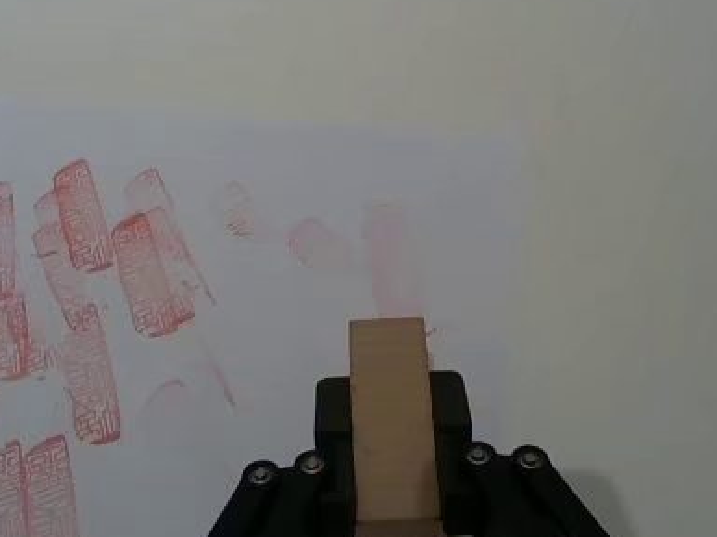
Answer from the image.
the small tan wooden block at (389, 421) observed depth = 15.8 centimetres.
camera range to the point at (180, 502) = 19.0 centimetres.
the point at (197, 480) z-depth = 19.2 centimetres.
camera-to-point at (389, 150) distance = 22.3 centimetres.
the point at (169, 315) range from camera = 20.8 centimetres.
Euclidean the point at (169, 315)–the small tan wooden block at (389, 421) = 8.1 centimetres.
